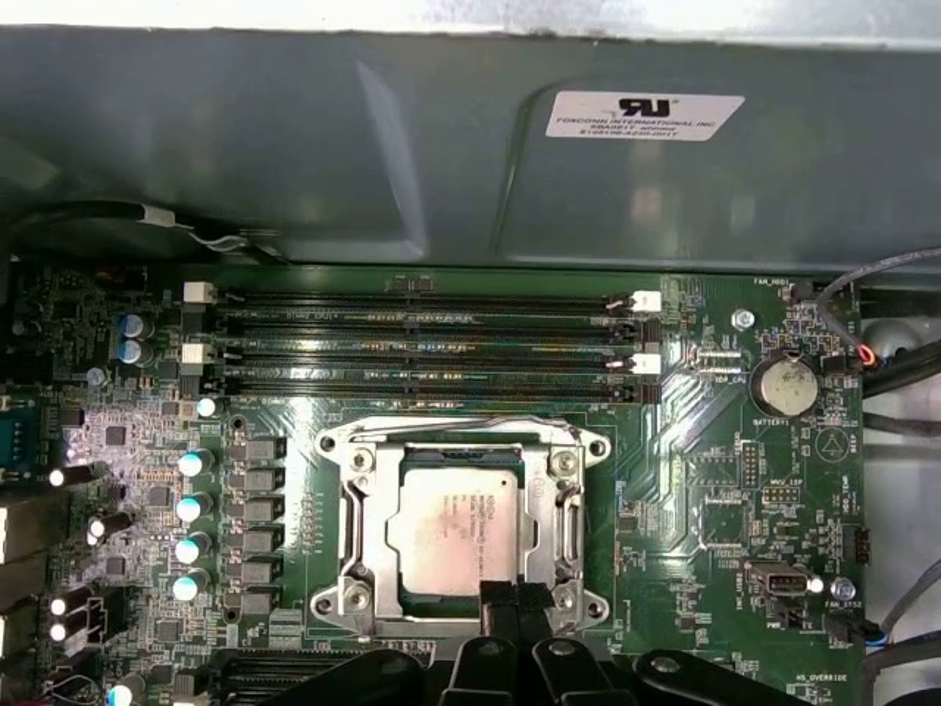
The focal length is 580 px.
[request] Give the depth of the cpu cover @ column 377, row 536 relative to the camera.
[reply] 0.196 meters from the camera.
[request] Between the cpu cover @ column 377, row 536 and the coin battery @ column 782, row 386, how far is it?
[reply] They're about 0.149 meters apart.
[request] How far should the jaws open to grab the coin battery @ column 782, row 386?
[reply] 0.023 meters wide.
